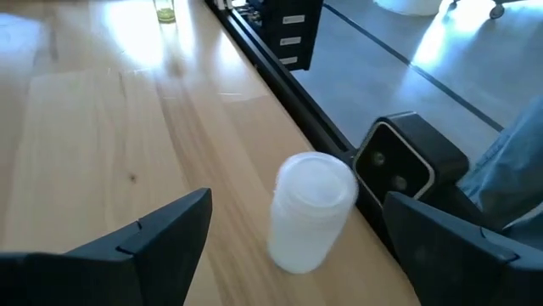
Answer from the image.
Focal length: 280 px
1. Assuming the lens faces north, is the small bottle at <166, 16> west or east of the white bottle at <316, 183>? Format: JSON
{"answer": "west"}
2. Sliding the camera sideways to centre the small bottle at <166, 16>, which way should it move, left or right? Format: JSON
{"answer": "left"}
3. If the camera were focused on the small bottle at <166, 16>, would switching to the white bottle at <316, 183> mean focusing farther away? Format: JSON
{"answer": "no"}
